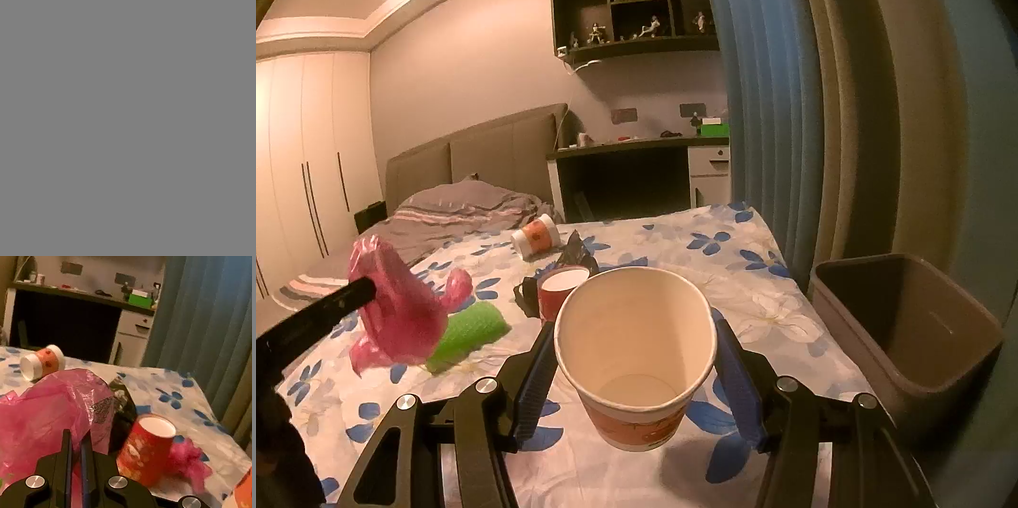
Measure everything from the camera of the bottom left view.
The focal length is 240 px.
**I want to know how far the crumpled pink plastic bag located at 41,418 is from the camera. (Unit: inches) Number only.**
4.6

**I want to know how far the spot at pixel 210,376 is from the camera. (Unit: inches) Number only.**
33.4

**I want to know how far the spot at pixel 244,260 is from the camera. (Unit: inches) Number only.**
27.1

